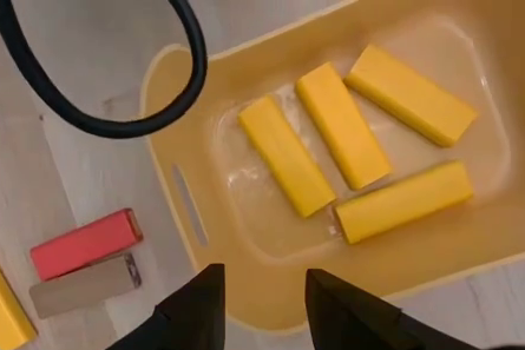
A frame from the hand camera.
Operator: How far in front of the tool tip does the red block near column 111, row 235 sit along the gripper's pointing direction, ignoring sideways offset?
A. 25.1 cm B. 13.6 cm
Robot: B
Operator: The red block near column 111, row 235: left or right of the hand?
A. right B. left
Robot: B
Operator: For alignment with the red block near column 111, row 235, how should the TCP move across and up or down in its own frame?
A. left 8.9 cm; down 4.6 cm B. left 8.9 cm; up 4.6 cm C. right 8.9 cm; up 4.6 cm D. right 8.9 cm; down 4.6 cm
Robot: A
